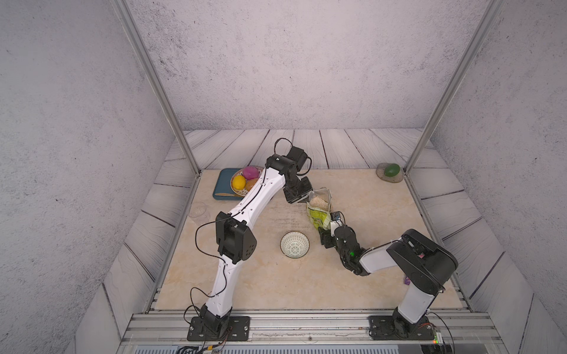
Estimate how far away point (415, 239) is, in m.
0.534
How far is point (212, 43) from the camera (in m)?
0.806
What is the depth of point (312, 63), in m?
0.863
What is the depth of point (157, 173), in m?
0.922
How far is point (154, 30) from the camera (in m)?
0.771
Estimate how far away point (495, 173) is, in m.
0.739
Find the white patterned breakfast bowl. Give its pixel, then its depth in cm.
(294, 244), 94.0 cm
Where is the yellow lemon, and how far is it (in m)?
(239, 182), 1.112 m
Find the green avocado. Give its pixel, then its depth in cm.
(392, 170), 118.1 cm
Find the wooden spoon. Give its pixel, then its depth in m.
(218, 193), 1.129 m
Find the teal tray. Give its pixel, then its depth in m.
(222, 185), 1.160 m
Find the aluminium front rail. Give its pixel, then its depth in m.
(284, 332), 0.744 m
